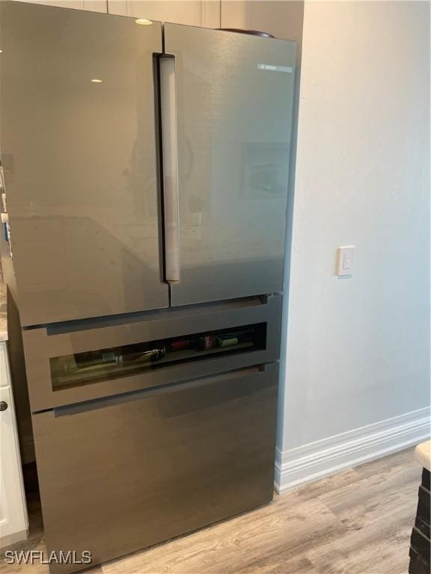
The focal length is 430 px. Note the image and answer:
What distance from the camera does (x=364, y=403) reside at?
219cm

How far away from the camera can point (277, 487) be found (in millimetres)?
2033

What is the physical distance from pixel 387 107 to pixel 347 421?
4.82ft

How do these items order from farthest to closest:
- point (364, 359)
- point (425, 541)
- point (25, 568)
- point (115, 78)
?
point (364, 359), point (25, 568), point (115, 78), point (425, 541)

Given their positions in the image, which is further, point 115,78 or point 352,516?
point 352,516

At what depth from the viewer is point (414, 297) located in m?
2.17

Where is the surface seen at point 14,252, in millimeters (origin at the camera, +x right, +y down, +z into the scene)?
(-583, -99, 1260)

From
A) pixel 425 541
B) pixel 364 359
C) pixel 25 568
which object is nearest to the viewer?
pixel 425 541

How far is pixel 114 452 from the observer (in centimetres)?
153

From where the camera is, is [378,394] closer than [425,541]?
No

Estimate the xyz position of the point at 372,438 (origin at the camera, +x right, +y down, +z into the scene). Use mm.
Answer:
(816, 789, 2262)

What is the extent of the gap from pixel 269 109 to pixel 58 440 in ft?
4.37

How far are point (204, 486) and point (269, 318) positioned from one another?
0.73 m

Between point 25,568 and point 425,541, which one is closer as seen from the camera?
point 425,541

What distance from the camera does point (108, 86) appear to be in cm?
125

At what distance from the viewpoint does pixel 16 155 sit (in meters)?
1.20

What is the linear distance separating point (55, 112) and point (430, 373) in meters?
2.20

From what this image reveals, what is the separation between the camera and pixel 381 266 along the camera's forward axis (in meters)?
2.01

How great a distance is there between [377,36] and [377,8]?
0.33ft

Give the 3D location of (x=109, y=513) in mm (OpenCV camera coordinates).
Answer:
(-387, 828, 1588)

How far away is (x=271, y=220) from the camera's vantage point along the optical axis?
162 centimetres

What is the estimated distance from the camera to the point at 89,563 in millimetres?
1606

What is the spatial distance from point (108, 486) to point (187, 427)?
1.13 ft
